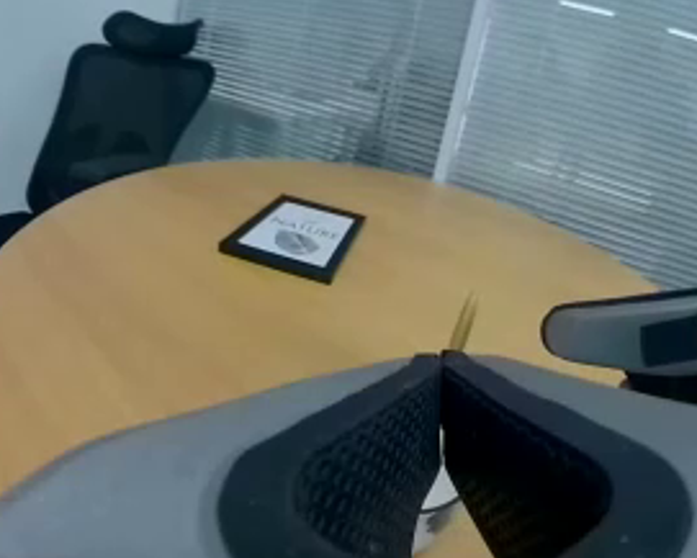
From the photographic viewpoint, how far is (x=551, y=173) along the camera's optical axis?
810 millimetres

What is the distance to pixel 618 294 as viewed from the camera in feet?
1.825

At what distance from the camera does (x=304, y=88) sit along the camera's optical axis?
40.81 inches

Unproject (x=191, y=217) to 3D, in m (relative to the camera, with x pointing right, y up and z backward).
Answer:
(-0.230, 0.081, -0.562)

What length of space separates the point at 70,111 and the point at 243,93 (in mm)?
540

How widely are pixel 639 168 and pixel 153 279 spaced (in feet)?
3.107

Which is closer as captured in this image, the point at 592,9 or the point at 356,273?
the point at 356,273

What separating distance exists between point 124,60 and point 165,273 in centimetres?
99.8

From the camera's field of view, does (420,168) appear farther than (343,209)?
Yes

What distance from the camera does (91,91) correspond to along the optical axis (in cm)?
102.3

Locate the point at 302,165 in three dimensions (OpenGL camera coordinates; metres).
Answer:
(-0.108, 0.246, -0.844)

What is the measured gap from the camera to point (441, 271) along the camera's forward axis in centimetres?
55.7

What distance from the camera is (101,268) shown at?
429 mm

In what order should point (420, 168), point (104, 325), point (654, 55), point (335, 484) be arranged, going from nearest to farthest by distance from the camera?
point (335, 484)
point (104, 325)
point (654, 55)
point (420, 168)

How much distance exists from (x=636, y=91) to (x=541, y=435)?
3.022 feet

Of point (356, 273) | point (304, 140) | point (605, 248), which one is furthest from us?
point (304, 140)

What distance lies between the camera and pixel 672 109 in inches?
24.20

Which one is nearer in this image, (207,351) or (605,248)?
(207,351)

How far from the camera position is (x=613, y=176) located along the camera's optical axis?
29.30 inches

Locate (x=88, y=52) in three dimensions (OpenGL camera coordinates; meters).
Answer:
(-0.866, 0.648, -1.017)

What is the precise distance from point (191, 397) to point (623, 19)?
99.8 centimetres

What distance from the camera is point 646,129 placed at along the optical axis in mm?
663

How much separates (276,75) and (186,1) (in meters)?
0.500
